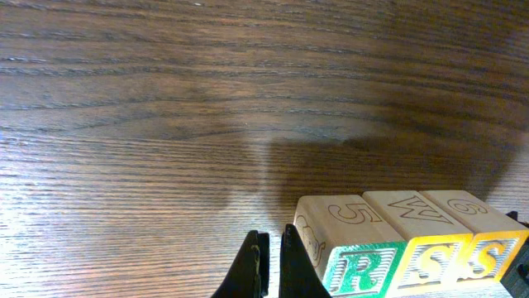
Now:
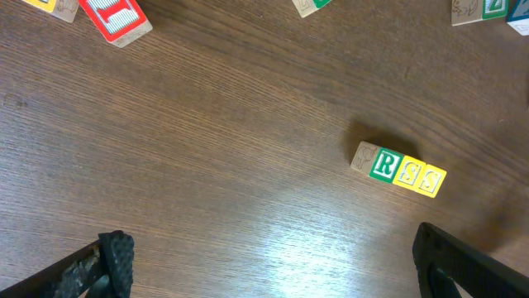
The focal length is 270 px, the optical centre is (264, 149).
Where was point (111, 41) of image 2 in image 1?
out of view
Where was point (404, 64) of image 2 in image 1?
out of view
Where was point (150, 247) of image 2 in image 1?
out of view
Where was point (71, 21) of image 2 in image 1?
out of view
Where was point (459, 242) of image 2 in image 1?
on the gripper
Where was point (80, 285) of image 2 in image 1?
on the gripper
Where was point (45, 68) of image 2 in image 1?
out of view
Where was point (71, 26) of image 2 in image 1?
out of view
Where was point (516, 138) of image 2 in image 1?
out of view
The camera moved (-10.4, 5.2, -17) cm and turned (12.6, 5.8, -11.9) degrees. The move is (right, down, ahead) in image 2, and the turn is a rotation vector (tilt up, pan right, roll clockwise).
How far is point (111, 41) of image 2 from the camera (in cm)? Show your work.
In image 1: out of view, so can't triangulate
Estimated depth ~ 17.4 cm
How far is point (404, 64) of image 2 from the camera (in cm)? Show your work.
In image 1: out of view, so can't triangulate
Estimated depth ~ 26.8 cm
